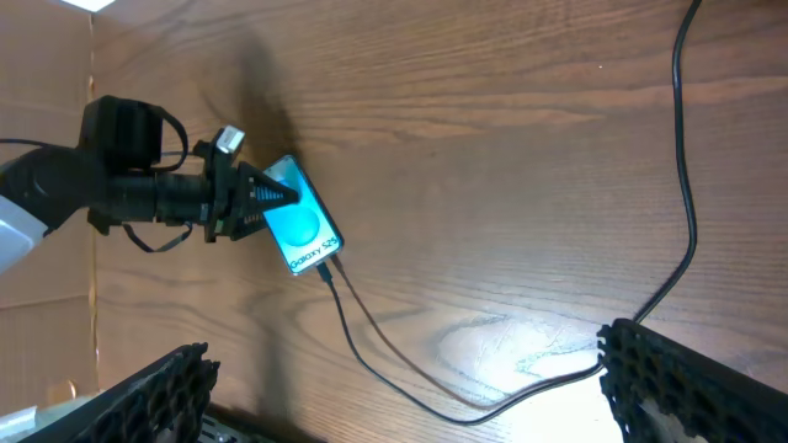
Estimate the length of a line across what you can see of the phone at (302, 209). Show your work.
Physical size ≈ 7.5 cm
Edges: (270, 228), (320, 199)
Size in pixels = √((320 − 270)² + (228 − 199)²) = 58 px
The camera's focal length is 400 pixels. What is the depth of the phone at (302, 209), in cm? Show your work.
Distance from the camera = focal length × physical size / size in pixels = 400 × 7.5 / 58 = 51.7 cm
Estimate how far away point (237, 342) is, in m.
0.601
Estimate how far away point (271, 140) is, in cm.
55.3
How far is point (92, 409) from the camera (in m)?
0.067
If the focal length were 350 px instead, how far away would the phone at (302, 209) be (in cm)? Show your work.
Distance from the camera = focal length × physical size / size in pixels = 350 × 7.5 / 58 = 45.3 cm
